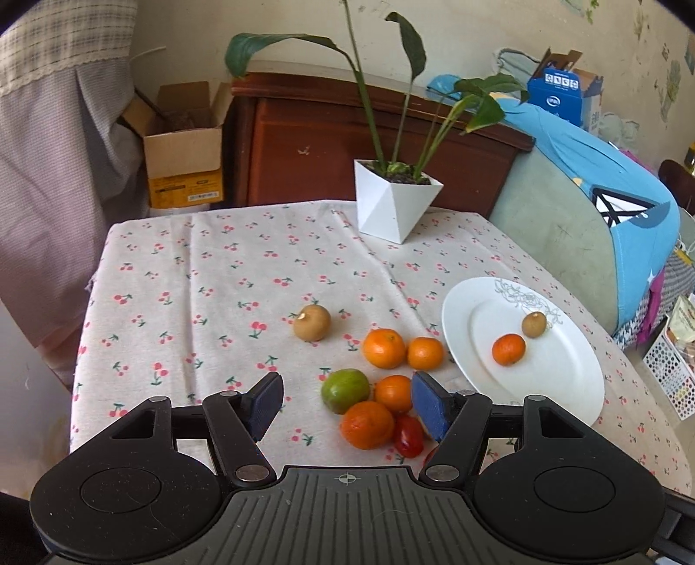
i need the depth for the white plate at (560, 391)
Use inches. approx. 10.3 inches
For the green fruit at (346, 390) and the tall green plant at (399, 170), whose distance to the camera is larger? the tall green plant
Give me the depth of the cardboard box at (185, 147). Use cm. approx. 40.7 centimetres
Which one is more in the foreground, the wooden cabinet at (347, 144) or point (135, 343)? point (135, 343)
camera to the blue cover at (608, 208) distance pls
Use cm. approx. 35.8 centimetres
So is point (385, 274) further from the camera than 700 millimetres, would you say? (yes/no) no
